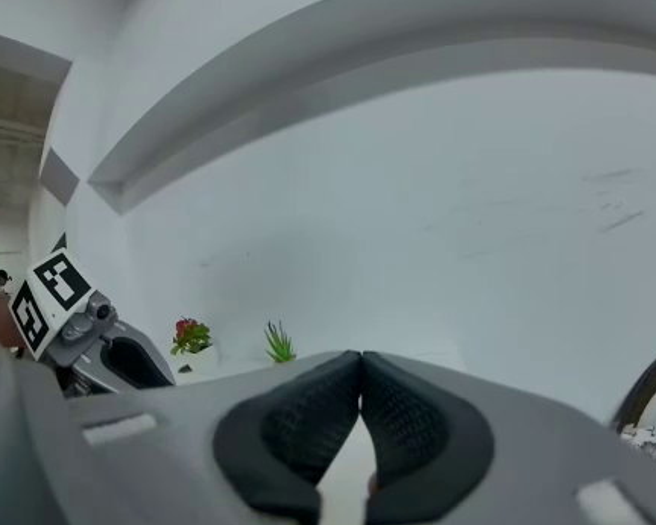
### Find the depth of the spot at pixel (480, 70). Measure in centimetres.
32.5cm

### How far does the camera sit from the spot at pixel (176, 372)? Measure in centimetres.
60.7cm

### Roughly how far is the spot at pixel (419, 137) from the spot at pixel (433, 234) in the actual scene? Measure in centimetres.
20.6cm

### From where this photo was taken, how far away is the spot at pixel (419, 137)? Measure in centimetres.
40.1cm

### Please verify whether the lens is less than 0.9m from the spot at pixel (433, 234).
yes

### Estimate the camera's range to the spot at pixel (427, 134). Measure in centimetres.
39.5cm

